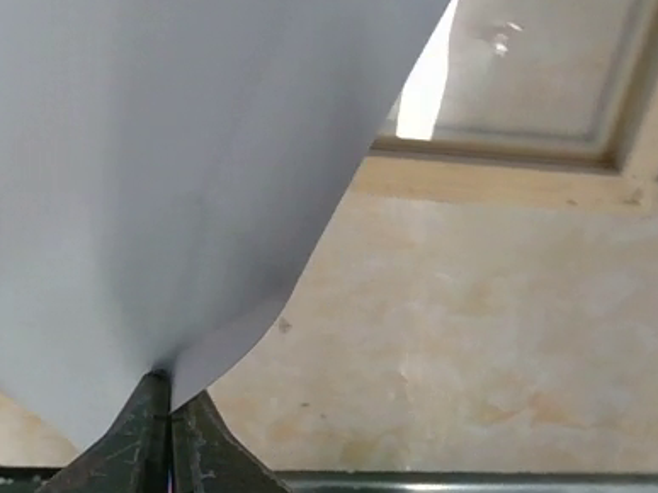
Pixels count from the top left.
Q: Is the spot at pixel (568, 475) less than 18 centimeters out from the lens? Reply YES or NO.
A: NO
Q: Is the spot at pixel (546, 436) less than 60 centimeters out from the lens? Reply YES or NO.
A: YES
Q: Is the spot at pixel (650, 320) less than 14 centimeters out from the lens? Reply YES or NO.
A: NO
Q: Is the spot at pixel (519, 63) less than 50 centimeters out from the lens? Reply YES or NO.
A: YES
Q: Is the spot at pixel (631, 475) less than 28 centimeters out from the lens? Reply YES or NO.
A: NO
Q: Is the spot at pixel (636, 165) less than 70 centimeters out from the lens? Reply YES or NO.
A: YES
